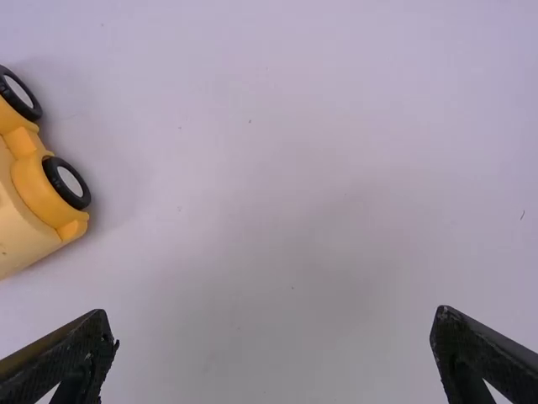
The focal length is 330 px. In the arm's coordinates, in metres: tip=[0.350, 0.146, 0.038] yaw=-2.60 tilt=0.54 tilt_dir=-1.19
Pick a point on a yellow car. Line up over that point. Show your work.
Yellow car: pixel (45, 197)
Going straight down, the gripper lands at: (258, 285)
Error right in the picture ~ -0.088 m
Error up in the picture ~ 0.042 m
Picture right, in the arm's axes = (cos(yaw), sin(yaw)) = (cos(-2.60), sin(-2.60)) = (-0.857, -0.516)
Picture up, in the arm's axes = (-sin(yaw), cos(yaw)) = (0.516, -0.857)
Move = error right * picture right + error up * picture up = -0.088 * (-0.857, -0.516) + 0.042 * (0.516, -0.857) = (0.097, 0.009) m
Goal = tip + move = (0.350, 0.146) + (0.097, 0.009) = (0.447, 0.155) m
Length of the move = sqrt(0.097**2 + 0.009**2) = 0.097 m
Already lined up (within 0.02 m)? 0.097 >= 0.02, so no
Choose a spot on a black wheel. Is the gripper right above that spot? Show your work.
Black wheel: pixel (65, 180)
Going straight down, the gripper lands at: (258, 285)
Error right in the picture ~ -0.086 m
Error up in the picture ~ 0.051 m
Picture right, in the arm's axes = (cos(yaw), sin(yaw)) = (cos(-2.60), sin(-2.60)) = (-0.857, -0.516)
Picture up, in the arm's axes = (-sin(yaw), cos(yaw)) = (0.516, -0.857)
Move = error right * picture right + error up * picture up = -0.086 * (-0.857, -0.516) + 0.051 * (0.516, -0.857) = (0.100, 0.001) m
Goal = tip + move = (0.350, 0.146) + (0.100, 0.001) = (0.450, 0.147) m
Length of the move = sqrt(0.100**2 + 0.001**2) = 0.100 m
Lined up (within 0.02 m)? 0.100 >= 0.02, so no
